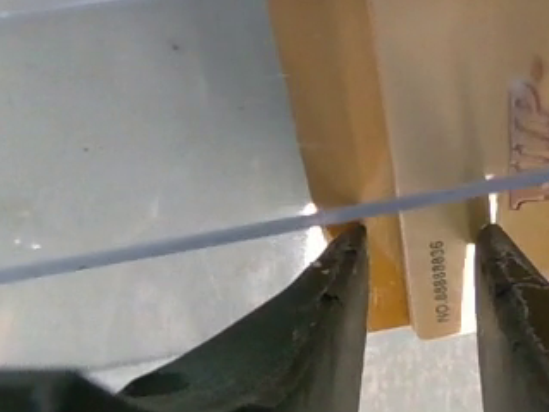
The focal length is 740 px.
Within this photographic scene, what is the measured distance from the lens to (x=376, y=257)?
6.04 inches

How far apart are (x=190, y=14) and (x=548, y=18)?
0.060 meters

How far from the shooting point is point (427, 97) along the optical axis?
0.128m

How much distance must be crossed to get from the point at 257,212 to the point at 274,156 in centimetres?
1.4

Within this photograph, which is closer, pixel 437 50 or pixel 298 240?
pixel 437 50

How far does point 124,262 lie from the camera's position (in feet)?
0.528

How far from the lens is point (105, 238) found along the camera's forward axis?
158mm

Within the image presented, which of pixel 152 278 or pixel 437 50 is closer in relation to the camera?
pixel 437 50

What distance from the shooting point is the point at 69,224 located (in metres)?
0.156

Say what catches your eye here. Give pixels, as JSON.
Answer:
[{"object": "clear plastic case", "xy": [35, 149]}]

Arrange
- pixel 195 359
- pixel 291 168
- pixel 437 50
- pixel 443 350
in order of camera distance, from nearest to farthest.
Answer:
pixel 195 359, pixel 437 50, pixel 291 168, pixel 443 350

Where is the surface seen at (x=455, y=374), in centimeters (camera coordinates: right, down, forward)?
(4.7, 4.4, 19.0)

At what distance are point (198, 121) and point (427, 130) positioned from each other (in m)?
0.042

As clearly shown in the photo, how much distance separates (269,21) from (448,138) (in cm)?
3.8

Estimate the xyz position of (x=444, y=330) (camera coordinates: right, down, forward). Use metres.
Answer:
(0.039, 0.028, 0.168)

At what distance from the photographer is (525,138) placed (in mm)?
132

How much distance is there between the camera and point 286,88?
13.5 centimetres

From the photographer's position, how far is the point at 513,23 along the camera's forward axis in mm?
119
